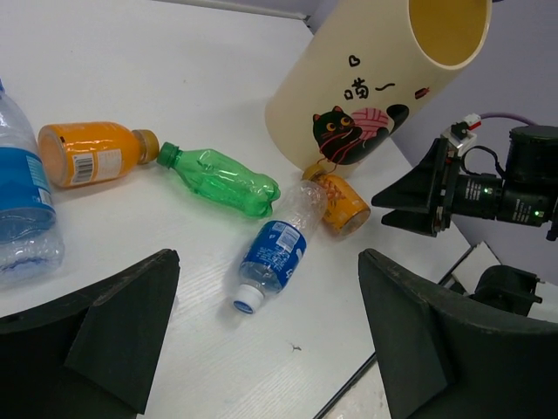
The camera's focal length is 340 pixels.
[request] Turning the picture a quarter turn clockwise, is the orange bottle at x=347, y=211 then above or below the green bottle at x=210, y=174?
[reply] below
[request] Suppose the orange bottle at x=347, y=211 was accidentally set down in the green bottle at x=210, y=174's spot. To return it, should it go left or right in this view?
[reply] right
